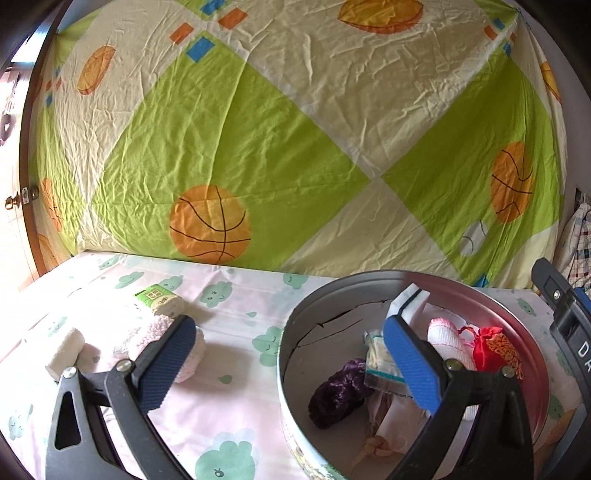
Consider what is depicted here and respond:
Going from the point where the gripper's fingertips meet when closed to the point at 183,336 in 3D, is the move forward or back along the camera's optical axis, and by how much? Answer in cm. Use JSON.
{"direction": "back", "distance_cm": 4.0}

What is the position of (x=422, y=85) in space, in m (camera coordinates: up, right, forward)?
(0.236, 0.189, 0.210)

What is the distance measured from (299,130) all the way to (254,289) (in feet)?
0.781

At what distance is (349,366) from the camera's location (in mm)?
154

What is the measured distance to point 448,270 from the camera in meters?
0.334

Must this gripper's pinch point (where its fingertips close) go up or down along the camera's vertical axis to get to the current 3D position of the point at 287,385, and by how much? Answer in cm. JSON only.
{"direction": "down", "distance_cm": 8.3}

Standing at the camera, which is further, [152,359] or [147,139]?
[147,139]

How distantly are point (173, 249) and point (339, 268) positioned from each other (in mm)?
299

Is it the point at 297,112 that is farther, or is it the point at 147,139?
the point at 147,139

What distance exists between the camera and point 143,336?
0.175m

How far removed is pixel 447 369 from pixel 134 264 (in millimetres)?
504

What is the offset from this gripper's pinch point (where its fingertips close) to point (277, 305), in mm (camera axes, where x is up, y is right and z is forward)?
(-39, -16, 175)

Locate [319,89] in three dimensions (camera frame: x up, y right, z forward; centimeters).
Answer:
(21.1, 4.0, 23.5)

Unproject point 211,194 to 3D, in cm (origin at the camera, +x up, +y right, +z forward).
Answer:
(8.5, -11.5, 31.4)

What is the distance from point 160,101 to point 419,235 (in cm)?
47.1

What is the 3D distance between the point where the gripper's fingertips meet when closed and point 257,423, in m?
0.111

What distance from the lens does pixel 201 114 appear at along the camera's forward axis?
0.857 ft

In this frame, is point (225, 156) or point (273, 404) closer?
point (273, 404)

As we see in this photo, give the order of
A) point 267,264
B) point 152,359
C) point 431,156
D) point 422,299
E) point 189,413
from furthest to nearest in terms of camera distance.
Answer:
point 267,264, point 431,156, point 422,299, point 189,413, point 152,359

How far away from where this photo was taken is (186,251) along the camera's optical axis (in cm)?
37.6

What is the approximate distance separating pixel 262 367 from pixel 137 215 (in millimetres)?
341

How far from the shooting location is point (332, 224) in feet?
1.093

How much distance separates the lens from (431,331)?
0.187 metres

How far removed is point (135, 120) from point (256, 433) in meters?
0.455

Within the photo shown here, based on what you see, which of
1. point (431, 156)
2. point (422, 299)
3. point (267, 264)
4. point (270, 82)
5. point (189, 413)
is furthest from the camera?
point (267, 264)

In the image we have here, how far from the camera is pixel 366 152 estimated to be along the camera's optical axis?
0.267m

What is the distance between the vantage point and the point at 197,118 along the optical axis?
0.264 metres
